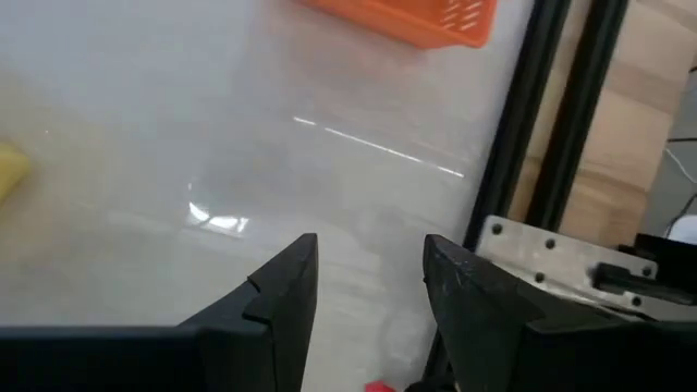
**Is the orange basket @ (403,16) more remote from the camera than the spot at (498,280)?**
Yes

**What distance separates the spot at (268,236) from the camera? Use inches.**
10.6

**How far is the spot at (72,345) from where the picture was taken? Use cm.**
3.4

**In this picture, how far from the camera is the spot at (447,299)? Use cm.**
9.0

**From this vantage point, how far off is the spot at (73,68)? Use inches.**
9.0

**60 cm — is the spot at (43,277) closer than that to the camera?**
Yes

